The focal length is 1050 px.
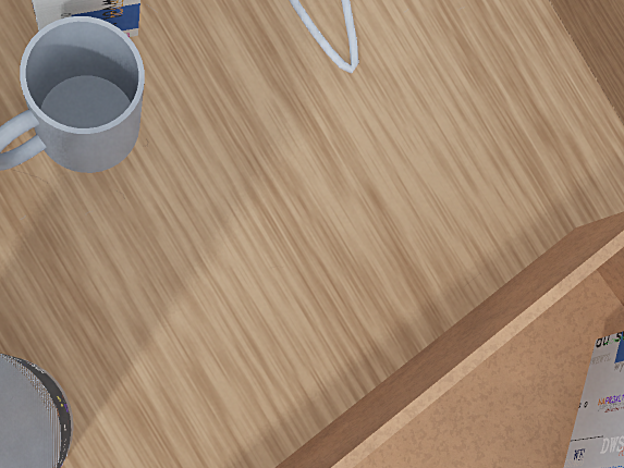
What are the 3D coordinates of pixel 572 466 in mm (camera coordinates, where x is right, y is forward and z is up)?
(164, 654, -146)

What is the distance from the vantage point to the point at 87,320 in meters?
0.657

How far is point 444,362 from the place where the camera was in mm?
602

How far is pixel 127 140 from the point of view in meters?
0.633

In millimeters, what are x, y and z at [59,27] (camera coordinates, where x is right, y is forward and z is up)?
(-138, 575, 113)

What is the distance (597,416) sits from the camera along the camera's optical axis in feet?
2.131

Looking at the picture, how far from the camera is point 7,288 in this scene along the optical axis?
651 millimetres

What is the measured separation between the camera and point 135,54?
0.577 m

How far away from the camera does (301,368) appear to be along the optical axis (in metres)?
0.677

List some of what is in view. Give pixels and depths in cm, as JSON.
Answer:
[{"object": "mug", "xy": [77, 94], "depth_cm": 67.1}]

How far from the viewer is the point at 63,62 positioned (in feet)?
2.086

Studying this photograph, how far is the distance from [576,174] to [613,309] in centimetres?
9.7

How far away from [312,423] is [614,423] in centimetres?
18.8

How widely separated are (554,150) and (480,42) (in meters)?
0.092
